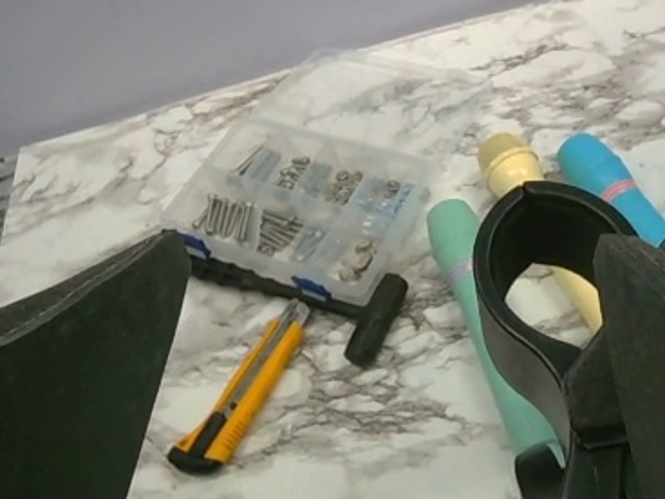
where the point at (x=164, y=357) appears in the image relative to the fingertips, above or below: below
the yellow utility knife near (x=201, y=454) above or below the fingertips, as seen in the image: below
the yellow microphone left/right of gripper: right
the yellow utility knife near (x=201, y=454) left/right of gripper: left
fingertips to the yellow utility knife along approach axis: 74 millimeters
